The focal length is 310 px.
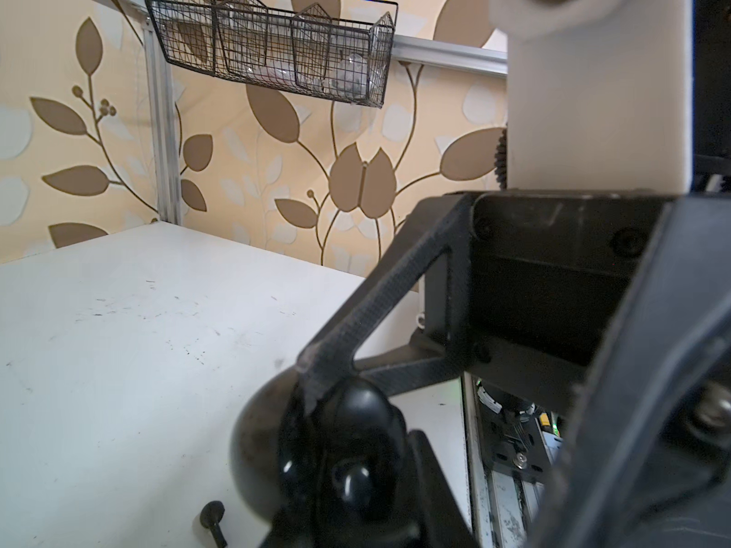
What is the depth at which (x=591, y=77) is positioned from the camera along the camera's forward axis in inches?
3.26

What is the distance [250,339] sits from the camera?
422 mm

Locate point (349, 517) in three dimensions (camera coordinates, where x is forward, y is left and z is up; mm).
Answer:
(63, 3, -47)

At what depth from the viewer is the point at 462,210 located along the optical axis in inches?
4.00

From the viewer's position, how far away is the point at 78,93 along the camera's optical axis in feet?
1.81

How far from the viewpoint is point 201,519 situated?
23.0cm

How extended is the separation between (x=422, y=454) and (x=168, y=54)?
2.283 feet

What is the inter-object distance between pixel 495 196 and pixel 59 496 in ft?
1.15

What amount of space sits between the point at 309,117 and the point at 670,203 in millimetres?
677

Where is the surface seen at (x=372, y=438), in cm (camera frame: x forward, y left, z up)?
(7.5, -0.2, -3.7)

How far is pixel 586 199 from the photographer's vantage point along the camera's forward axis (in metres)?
0.08

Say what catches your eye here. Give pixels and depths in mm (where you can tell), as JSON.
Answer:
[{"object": "loose black earbud", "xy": [212, 519], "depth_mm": 228}, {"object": "glossy black rounded case", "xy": [267, 433]}]

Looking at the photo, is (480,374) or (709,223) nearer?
(709,223)

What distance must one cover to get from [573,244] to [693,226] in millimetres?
28

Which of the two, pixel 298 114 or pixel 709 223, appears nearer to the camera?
pixel 709 223

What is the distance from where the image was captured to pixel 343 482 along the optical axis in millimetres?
66

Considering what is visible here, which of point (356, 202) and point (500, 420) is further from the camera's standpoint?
point (356, 202)

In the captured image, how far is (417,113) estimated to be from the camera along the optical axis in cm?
59.5
